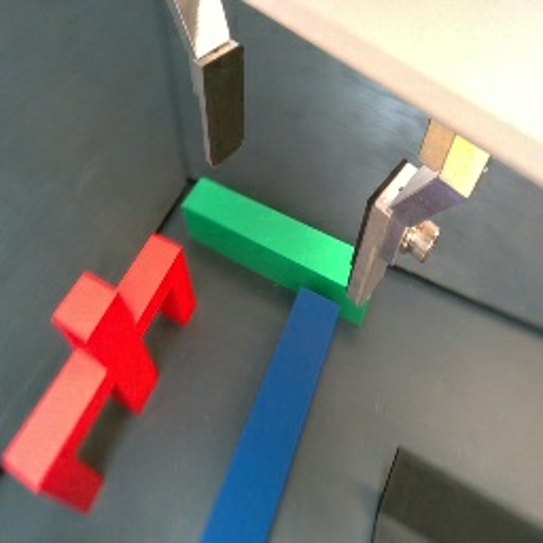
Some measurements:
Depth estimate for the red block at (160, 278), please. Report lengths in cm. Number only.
26.4

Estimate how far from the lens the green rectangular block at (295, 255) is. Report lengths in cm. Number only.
31.1

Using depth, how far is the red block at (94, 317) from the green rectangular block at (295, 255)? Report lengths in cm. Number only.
17.4

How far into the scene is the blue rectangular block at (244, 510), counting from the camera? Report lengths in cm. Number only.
21.5

